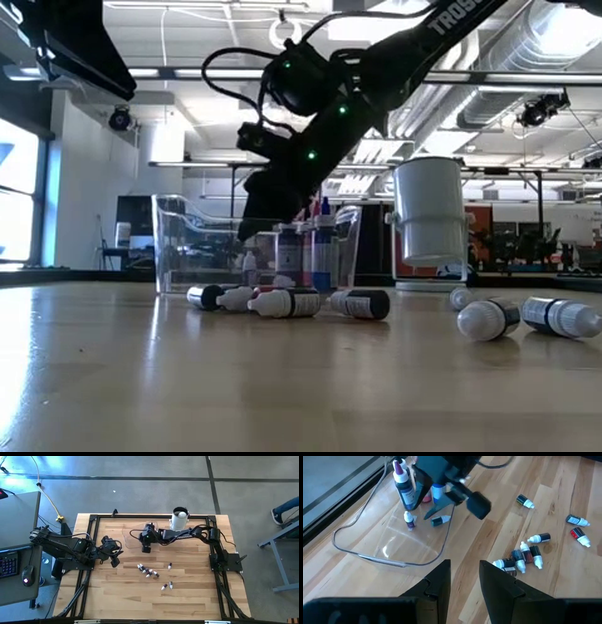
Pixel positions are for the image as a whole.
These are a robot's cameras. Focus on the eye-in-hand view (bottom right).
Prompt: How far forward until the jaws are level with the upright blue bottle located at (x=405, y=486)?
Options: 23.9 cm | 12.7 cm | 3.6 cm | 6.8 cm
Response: 23.9 cm

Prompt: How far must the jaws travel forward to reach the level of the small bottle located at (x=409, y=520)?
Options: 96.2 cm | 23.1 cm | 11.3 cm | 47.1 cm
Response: 23.1 cm

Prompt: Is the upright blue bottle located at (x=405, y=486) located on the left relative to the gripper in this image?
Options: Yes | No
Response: Yes

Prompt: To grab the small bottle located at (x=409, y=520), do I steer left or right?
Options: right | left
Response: left

